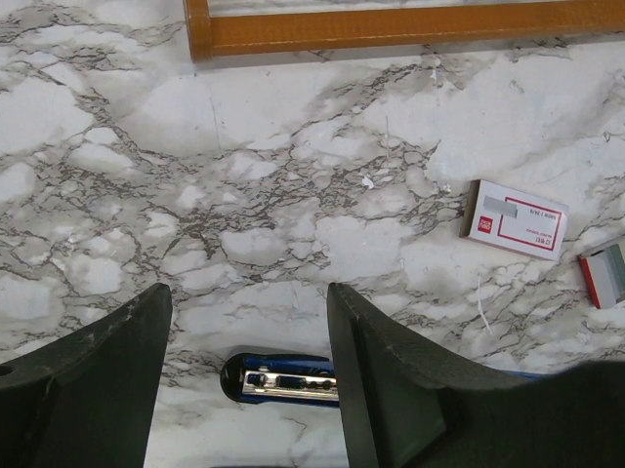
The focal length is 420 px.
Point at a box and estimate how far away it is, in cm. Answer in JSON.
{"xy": [516, 221], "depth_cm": 27.6}
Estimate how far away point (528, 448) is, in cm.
4.3
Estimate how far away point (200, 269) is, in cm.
25.4
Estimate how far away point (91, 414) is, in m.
0.079
